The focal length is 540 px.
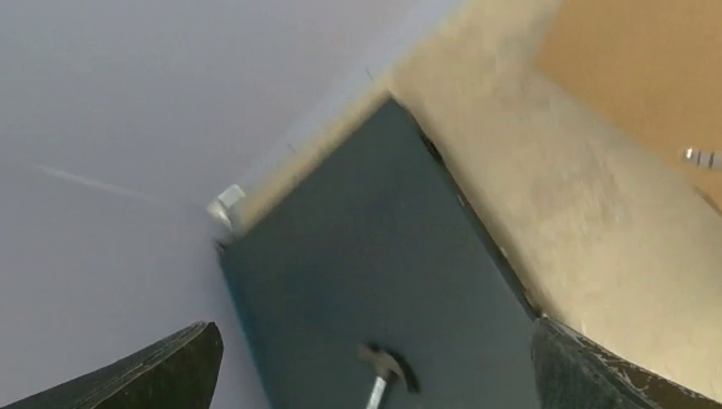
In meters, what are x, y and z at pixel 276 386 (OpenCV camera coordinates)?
(-0.087, 0.189, 0.552)

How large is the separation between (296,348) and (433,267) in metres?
0.175

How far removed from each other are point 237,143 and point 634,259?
18.16 inches

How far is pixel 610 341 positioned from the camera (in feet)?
1.355

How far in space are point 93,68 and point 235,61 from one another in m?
0.129

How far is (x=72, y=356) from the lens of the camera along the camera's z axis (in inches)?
18.61

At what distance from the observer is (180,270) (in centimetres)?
63.5

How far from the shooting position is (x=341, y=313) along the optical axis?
20.64 inches

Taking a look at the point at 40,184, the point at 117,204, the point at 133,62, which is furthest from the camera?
the point at 117,204

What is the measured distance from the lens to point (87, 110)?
0.550m

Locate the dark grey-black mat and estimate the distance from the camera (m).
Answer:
(415, 282), 0.482 m

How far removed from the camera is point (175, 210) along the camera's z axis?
0.699 m

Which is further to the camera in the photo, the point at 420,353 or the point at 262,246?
the point at 262,246

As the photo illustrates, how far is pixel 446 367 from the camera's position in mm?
446

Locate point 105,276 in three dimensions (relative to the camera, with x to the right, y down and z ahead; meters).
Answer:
(-0.257, 0.074, 0.555)

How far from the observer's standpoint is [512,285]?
43.1 cm

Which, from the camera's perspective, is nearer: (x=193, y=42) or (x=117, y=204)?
(x=193, y=42)

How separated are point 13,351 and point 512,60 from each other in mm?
508
